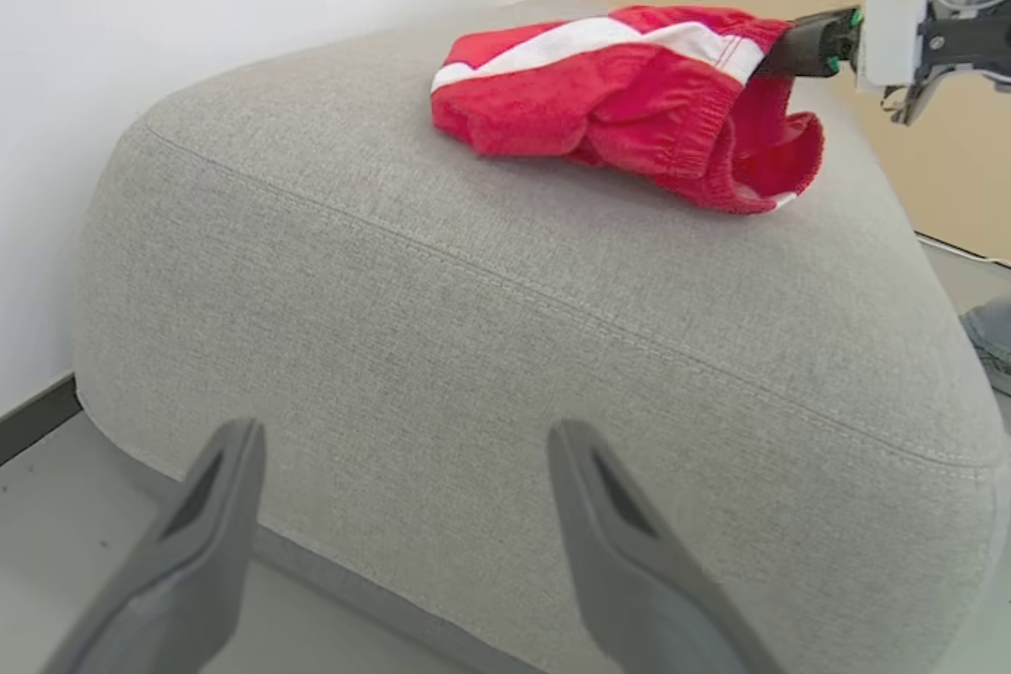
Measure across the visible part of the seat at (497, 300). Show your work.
Real size ~ 51.0 cm
Endpoints: (139, 118), (999, 557)
Size in pixels = sqrt((999 - 139)**2 + (557 - 118)**2) = 966 px
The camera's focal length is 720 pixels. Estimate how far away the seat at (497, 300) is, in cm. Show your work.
Distance from the camera = focal length * real size / size in pixels = 720 * 51.0 / 966 = 38.0 cm
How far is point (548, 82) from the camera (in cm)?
38.6
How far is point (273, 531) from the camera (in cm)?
45.9
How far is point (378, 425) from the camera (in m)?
0.39
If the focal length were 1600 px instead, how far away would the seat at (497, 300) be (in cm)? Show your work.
Distance from the camera = focal length * real size / size in pixels = 1600 * 51.0 / 966 = 84.5 cm
